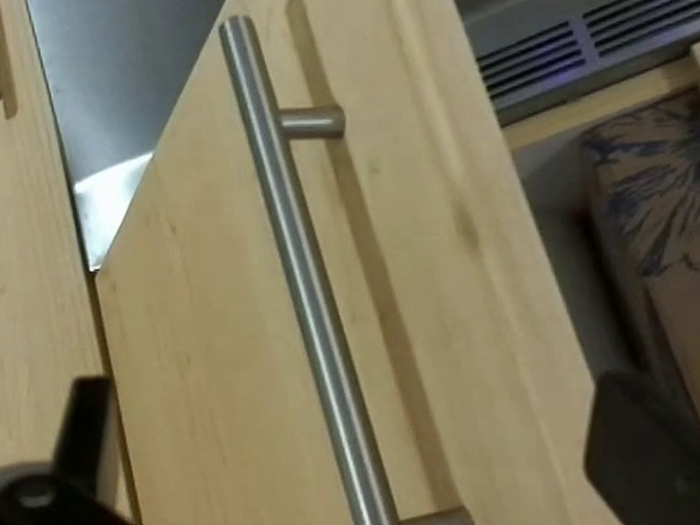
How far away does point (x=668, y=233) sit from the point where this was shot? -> Maybe 52.3cm.
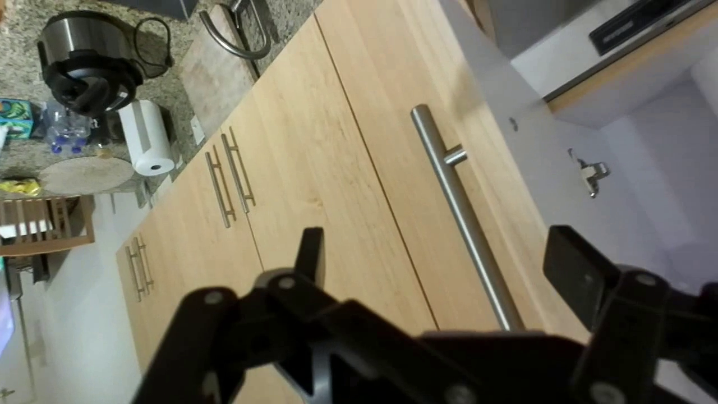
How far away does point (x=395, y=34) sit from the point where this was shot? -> Maybe 62.9cm.
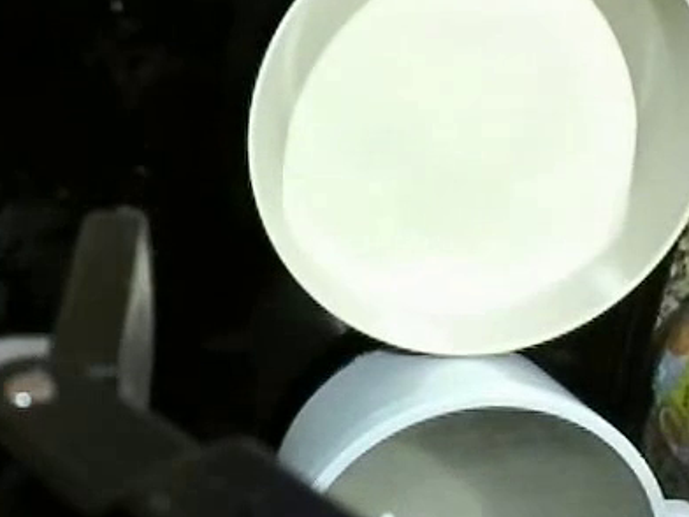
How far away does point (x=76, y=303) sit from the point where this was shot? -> Maybe 13.4cm.
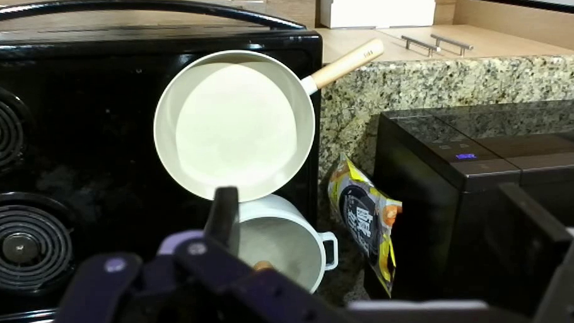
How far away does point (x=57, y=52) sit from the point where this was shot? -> Maybe 76.2cm.
